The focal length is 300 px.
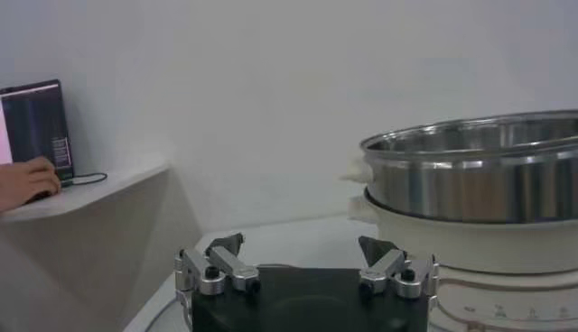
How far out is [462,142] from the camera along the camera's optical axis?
51.1 centimetres

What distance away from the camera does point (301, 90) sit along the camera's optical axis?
0.73m

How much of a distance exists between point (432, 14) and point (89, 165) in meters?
0.96

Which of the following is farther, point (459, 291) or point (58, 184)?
point (58, 184)

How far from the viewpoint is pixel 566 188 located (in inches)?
10.09

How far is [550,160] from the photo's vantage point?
256 mm

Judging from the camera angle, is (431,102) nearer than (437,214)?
No

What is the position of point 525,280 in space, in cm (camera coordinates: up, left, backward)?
(-10.5, -22.8, -28.5)

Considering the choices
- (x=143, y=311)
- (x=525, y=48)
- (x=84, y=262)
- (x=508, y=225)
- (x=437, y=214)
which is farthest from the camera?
(x=84, y=262)

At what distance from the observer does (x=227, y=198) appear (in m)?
0.80

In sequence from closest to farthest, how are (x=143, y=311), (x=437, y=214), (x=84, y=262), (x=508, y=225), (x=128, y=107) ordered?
(x=508, y=225), (x=437, y=214), (x=143, y=311), (x=128, y=107), (x=84, y=262)

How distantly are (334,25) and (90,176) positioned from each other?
2.236ft

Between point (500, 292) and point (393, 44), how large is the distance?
575 mm

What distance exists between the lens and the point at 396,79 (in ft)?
2.31

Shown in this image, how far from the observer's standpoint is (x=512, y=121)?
0.47 meters

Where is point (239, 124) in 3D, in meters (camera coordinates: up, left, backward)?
(0.118, 0.126, -0.764)

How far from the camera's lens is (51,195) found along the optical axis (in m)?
0.55

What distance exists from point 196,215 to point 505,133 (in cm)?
71.6

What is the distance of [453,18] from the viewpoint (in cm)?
66.8

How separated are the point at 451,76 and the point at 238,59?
0.51m

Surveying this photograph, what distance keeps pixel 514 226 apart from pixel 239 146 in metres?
0.61

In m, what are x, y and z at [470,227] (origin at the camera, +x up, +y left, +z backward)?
(-0.056, -0.178, -0.291)
